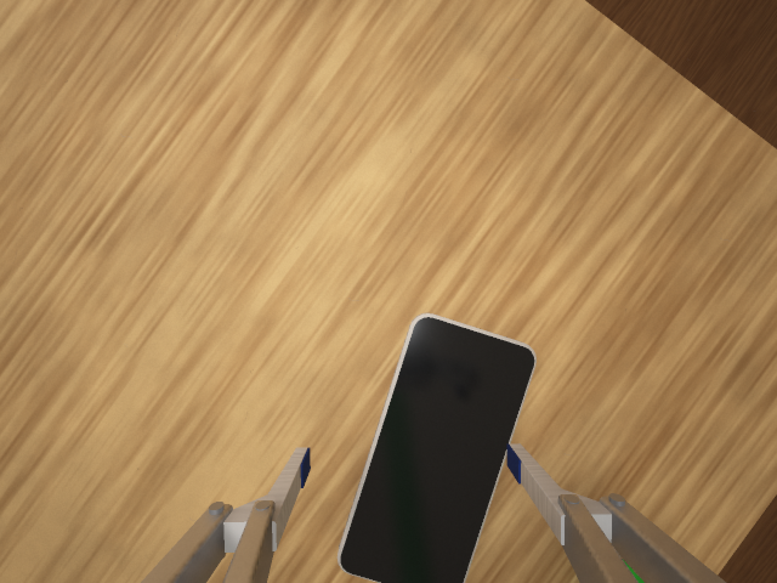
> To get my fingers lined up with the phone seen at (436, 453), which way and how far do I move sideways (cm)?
1.9 centimetres to the right
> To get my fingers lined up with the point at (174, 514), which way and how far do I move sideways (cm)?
13.6 centimetres to the left
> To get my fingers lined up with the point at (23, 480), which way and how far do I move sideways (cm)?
22.2 centimetres to the left
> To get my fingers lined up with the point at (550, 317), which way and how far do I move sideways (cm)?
8.9 centimetres to the right
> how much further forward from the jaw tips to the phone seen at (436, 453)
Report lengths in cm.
4.4 centimetres
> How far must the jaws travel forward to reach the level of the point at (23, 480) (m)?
0.048 metres
